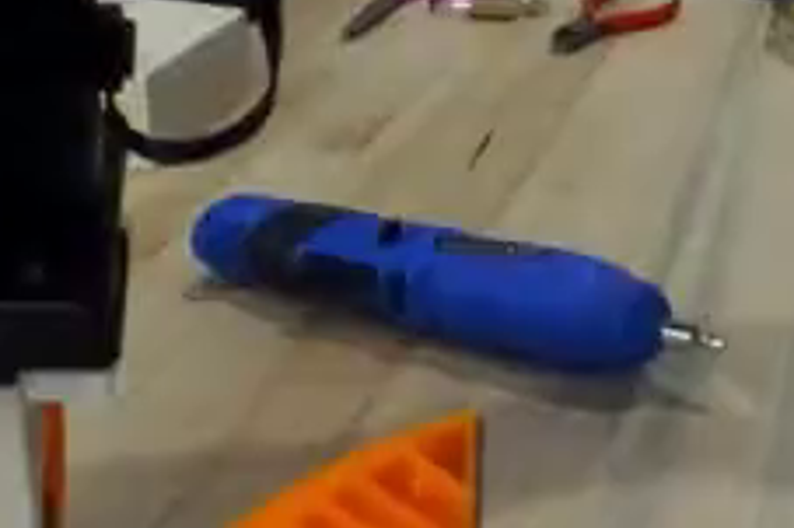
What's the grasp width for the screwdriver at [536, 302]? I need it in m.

about 0.04 meters

